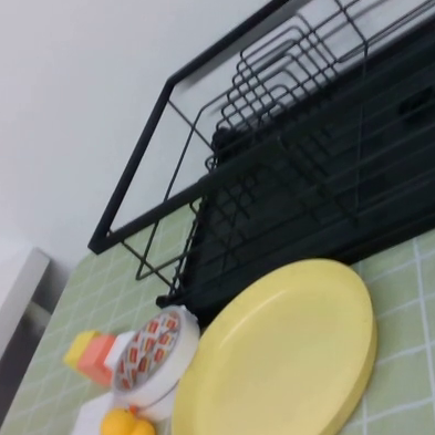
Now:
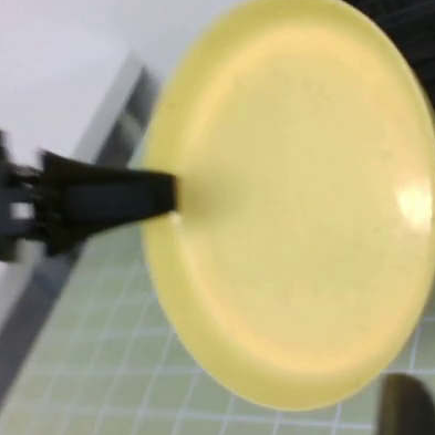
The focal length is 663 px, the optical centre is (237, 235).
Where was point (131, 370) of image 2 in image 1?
out of view
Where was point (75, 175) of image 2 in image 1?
moved
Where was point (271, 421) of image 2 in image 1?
out of view
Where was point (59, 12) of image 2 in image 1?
out of view
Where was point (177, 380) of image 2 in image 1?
out of view
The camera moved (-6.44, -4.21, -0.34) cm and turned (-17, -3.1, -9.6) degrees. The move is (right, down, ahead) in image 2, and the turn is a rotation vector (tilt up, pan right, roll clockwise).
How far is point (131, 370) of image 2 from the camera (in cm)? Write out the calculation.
Match in image 1: out of view, so can't triangulate
Depth: about 52.0 cm
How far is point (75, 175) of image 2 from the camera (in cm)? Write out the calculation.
Match in image 1: it moved, so can't triangulate
Depth: about 33.4 cm
